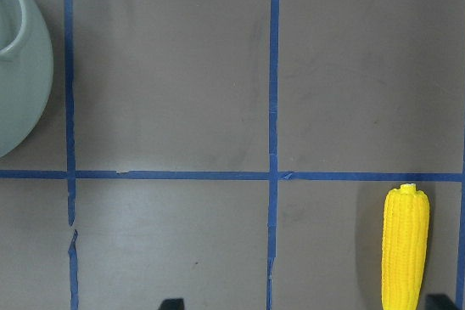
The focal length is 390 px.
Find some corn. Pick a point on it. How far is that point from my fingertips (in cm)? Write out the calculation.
Where the fingertips would meet: at (302, 305), depth ≈ 16.0 cm
Corn: at (406, 215), depth ≈ 43.9 cm
Forward = object depth - fingertip depth = 43.9 - 16.0 = 27.9 cm
Right of the fingertips ≈ 13.6 cm
Down from the fingertips ≈ 0.0 cm
Distance = √(forward² + right² + down²) = √(27.9² + 13.6² + 0.0²) = 31.0 cm
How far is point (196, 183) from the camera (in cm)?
47.8
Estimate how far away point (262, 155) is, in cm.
47.6
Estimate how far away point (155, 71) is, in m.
0.47
